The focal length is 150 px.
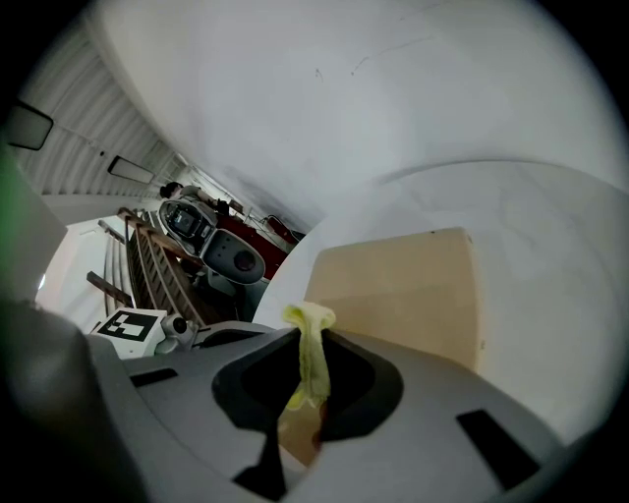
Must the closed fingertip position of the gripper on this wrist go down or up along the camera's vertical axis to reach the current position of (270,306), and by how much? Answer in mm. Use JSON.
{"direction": "down", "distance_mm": 50}

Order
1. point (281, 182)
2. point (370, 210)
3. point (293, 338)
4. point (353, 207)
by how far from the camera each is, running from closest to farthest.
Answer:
point (293, 338) → point (370, 210) → point (353, 207) → point (281, 182)

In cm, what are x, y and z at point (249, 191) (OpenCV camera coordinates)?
(-65.7, -63.7, 136.4)

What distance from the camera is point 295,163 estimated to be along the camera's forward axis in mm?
500

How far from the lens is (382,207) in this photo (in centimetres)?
21.5

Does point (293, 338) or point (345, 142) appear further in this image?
point (345, 142)

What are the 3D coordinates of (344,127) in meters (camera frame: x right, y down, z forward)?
(0.064, -0.271, 0.257)

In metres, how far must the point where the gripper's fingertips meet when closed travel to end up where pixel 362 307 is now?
0.05

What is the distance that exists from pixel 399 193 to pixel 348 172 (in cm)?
22.9

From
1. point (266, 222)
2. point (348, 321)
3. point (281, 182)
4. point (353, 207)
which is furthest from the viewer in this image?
point (266, 222)

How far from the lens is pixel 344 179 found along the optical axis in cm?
42.7

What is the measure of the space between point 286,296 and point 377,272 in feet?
0.61

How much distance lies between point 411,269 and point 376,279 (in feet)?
0.10

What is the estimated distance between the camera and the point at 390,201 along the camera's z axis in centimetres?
21.0

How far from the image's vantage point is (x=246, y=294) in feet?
6.99

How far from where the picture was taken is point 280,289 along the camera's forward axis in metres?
0.28

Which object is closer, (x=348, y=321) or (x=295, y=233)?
(x=348, y=321)

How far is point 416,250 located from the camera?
11.0 cm

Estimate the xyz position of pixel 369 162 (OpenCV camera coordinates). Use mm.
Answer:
(131, -219, 310)

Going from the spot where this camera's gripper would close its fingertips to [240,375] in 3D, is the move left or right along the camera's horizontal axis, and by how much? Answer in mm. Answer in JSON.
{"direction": "left", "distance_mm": 22}

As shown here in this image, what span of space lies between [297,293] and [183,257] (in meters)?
2.66

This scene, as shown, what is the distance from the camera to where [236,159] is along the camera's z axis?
2.508 ft

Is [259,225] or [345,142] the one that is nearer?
[345,142]

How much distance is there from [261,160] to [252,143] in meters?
0.11

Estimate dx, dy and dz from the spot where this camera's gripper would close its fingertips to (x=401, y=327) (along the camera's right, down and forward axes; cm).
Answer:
(6.9, 0.0, -1.5)

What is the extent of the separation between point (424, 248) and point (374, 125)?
0.26 meters

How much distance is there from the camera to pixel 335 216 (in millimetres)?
283
